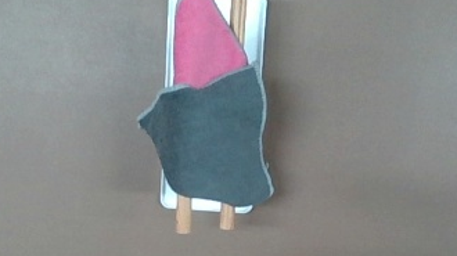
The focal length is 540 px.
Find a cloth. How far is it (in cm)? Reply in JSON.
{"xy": [207, 130], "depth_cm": 48.6}
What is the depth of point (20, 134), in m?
0.62
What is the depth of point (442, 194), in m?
0.61
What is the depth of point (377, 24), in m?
0.58
